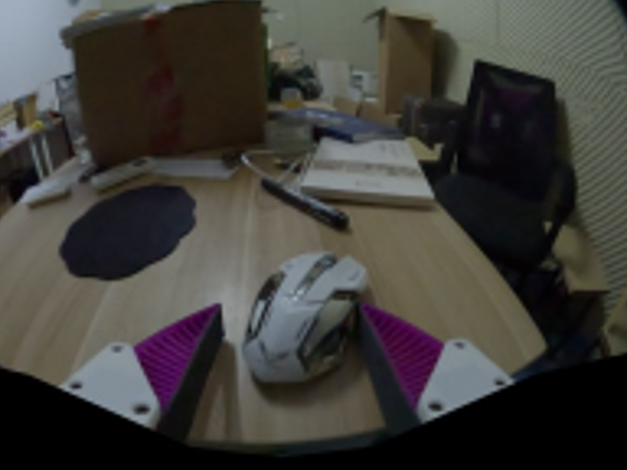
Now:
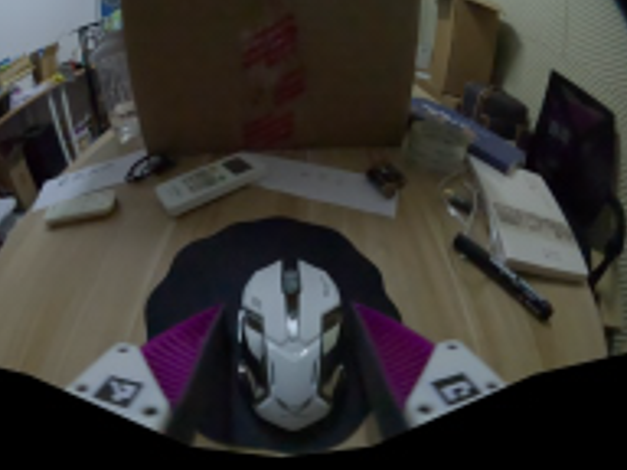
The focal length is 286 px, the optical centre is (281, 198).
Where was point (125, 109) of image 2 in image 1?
[83, 140]
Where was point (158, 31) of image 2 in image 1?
[95, 82]
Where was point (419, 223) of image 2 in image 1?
[244, 179]
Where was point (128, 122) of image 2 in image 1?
[86, 149]
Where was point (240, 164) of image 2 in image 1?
[141, 161]
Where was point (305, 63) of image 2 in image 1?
[181, 92]
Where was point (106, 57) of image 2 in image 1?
[69, 101]
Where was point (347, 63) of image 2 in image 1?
[209, 86]
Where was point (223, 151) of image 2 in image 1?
[140, 159]
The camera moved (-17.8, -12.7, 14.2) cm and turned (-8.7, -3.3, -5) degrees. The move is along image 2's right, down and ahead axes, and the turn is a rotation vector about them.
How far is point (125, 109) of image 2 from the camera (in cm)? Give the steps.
In image 1: (83, 140)
Lens distortion: too large to triangulate
Depth by eye: about 47.0 cm
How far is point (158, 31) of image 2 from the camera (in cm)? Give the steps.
In image 1: (95, 82)
Lens distortion: too large to triangulate
Depth by eye: about 30.4 cm
